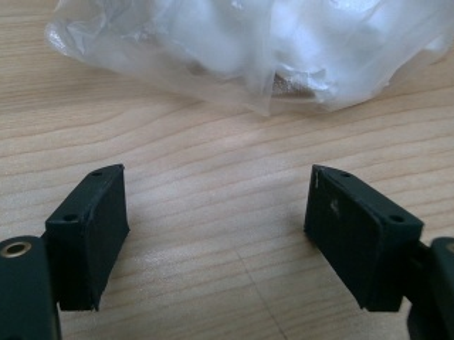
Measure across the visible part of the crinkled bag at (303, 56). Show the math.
True size: about 14.4 cm
Opposite edges: (73, 56), (439, 56)
Apparent size = 439 - 73 = 366 px
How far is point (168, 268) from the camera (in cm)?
10.1
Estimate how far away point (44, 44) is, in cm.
15.5
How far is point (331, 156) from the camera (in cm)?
12.2
